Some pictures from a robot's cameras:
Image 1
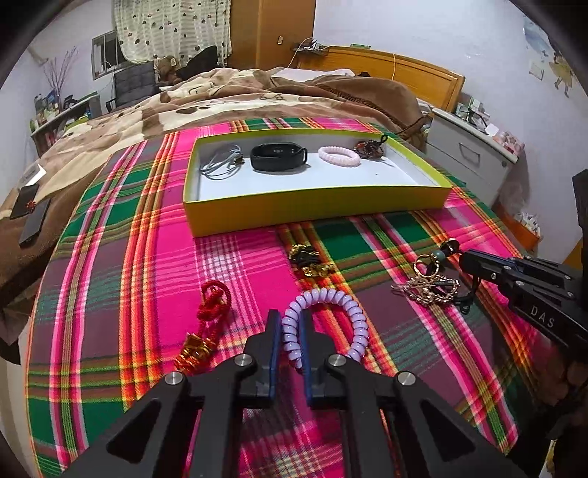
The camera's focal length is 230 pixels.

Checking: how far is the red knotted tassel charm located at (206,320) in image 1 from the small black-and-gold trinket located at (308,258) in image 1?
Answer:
about 76 millimeters
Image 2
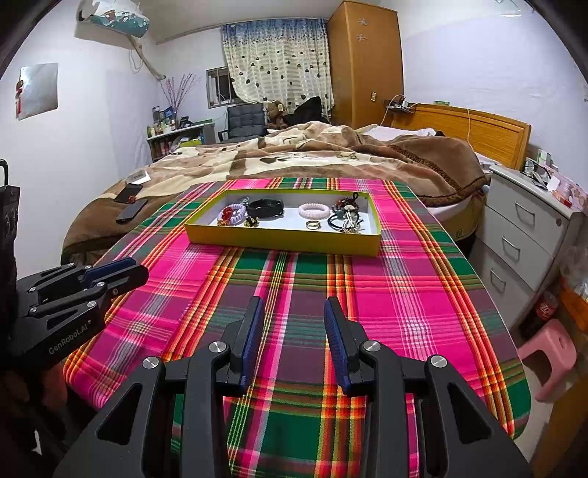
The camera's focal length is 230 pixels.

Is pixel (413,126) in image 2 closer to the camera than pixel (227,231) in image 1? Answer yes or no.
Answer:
no
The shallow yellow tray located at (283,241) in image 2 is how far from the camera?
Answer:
about 296 millimeters
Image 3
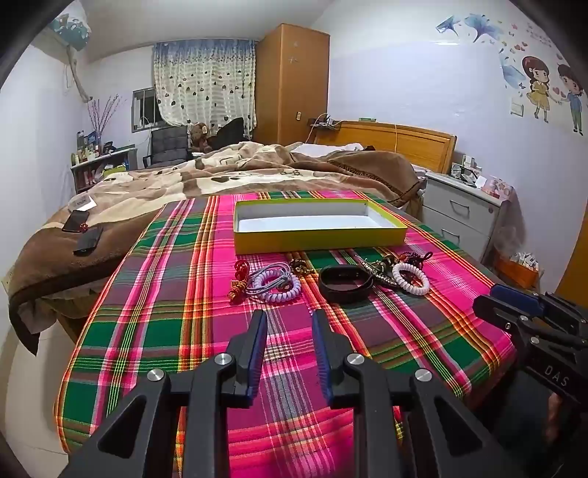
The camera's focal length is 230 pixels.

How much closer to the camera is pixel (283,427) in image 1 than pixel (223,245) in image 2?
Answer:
233 millimeters
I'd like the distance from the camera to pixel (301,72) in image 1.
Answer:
about 1248 millimeters
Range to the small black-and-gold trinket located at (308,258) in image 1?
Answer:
about 149 millimeters
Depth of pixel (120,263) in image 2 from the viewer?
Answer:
about 161 millimeters
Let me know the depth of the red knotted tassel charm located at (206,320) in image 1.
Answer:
about 119 millimeters
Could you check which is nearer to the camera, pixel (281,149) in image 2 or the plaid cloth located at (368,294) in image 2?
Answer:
the plaid cloth located at (368,294) in image 2
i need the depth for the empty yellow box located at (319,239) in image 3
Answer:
about 322 millimeters
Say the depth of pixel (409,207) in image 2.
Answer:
about 408 millimeters
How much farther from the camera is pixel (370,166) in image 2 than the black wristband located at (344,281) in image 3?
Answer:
605 millimeters
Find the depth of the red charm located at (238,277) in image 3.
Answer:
about 250 millimeters
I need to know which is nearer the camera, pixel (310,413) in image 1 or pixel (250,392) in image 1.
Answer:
pixel (250,392) in image 1
